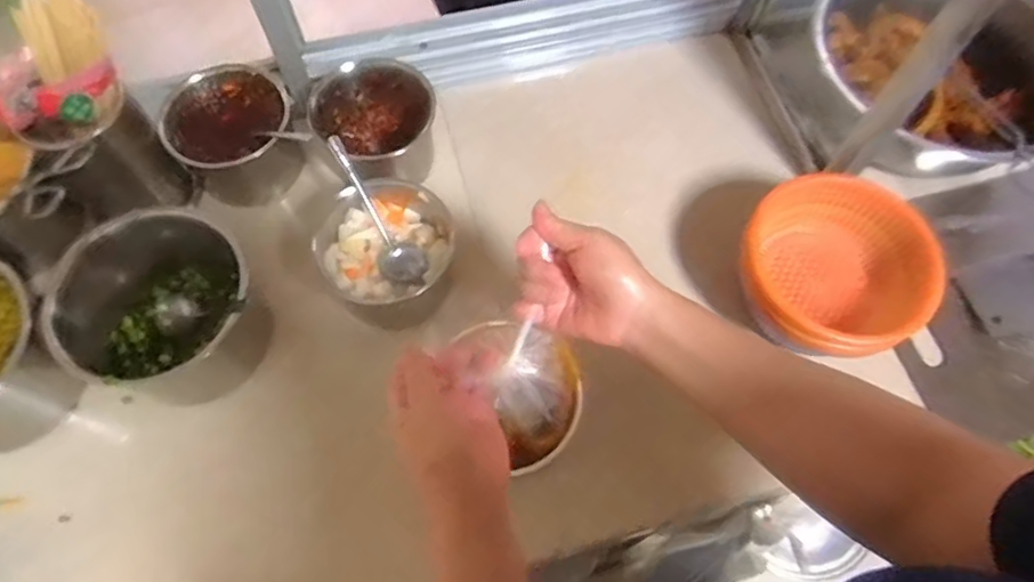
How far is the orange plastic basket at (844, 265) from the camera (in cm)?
67.9
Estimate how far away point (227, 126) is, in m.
0.709
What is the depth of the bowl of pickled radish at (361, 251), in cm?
71.6
